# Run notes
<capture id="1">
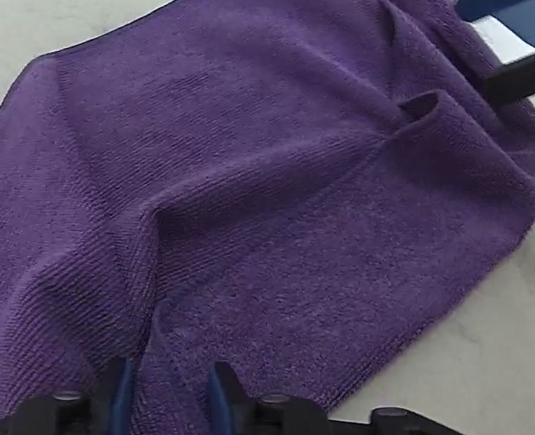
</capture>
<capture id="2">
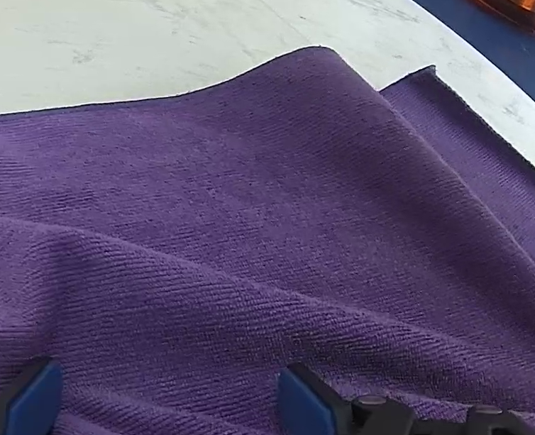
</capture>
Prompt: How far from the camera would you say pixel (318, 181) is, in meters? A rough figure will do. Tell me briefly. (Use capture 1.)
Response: 0.22 meters.

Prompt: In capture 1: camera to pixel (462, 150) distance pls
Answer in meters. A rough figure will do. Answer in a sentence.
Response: Its depth is about 0.24 meters.

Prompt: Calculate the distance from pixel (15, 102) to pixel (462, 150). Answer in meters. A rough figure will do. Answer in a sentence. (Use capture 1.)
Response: I'd say 0.21 meters.

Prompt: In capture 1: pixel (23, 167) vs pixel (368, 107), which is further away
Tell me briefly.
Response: Pixel (368, 107), I'd say.

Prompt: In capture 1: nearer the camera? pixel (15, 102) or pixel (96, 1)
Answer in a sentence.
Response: Pixel (15, 102) sits closer.

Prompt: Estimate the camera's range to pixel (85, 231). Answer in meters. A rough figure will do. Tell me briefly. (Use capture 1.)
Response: About 0.17 meters.

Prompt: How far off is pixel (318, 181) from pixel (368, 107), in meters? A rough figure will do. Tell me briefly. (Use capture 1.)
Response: approx 0.06 meters

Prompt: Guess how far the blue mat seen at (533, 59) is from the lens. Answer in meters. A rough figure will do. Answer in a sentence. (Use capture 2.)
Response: I'd estimate 0.41 meters.

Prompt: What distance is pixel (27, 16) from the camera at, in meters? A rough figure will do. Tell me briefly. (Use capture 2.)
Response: Looks like 0.29 meters.

